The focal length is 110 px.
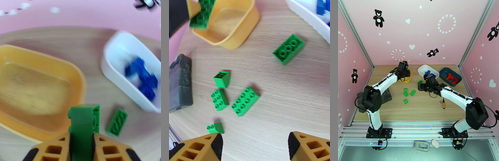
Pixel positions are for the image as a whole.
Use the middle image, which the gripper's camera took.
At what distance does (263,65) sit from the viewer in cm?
24.7

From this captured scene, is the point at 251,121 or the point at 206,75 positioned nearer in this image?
the point at 251,121

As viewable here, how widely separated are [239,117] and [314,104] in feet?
0.550

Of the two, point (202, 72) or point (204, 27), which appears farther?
point (202, 72)

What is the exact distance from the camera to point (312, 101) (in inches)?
7.24

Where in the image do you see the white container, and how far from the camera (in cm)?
(324, 29), 14.3 cm

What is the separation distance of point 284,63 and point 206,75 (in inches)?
9.38

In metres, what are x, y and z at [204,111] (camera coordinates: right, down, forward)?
(-0.138, 0.095, 0.314)

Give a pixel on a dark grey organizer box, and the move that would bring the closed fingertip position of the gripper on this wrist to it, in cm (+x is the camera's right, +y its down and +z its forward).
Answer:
(176, 83), offset (-26.9, -4.4, 24.5)

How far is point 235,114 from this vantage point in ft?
0.852

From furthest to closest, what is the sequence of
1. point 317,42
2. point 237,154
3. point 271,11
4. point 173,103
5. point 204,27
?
point 173,103, point 271,11, point 237,154, point 317,42, point 204,27

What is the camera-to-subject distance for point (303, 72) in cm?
20.2

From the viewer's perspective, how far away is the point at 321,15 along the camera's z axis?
7.47 inches

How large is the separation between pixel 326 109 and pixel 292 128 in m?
0.078

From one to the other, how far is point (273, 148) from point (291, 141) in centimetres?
15.2

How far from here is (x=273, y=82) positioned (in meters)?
0.229

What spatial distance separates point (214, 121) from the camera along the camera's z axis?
0.289 meters

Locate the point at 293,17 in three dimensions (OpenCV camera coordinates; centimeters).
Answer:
(10.9, -16.1, 22.9)

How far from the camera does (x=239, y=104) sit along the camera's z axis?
0.236 meters
